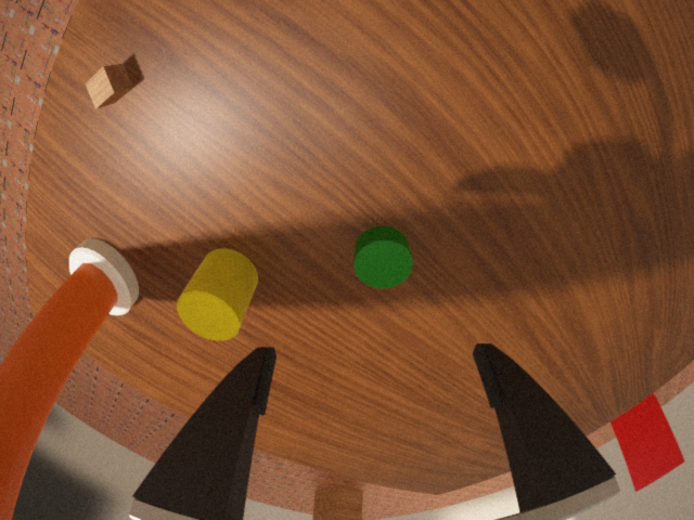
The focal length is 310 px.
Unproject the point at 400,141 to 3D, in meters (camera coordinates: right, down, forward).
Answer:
(0.035, -0.077, 0.191)

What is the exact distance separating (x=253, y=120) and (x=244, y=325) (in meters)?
0.20

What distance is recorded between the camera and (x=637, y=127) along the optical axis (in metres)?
0.16

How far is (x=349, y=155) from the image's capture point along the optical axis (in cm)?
19.8

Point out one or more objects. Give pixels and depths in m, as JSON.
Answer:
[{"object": "block", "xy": [108, 85], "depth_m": 0.143}, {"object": "cylinder", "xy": [382, 257], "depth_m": 0.217}]

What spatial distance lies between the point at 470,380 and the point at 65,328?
42.8cm

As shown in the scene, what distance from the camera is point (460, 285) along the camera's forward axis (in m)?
0.26

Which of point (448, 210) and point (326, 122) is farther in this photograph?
point (448, 210)

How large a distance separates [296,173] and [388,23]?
117mm

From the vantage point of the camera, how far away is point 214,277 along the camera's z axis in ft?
0.69

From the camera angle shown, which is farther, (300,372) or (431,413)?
(431,413)

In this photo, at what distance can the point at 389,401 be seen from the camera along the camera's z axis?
1.209ft

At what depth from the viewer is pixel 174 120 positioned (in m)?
0.18

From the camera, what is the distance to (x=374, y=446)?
46.4 cm

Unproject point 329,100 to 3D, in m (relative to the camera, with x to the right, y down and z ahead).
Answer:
(-0.011, -0.100, 0.177)

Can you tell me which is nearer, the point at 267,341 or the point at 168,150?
the point at 168,150

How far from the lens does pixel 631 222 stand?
208 mm

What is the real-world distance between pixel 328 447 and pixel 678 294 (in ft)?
2.01
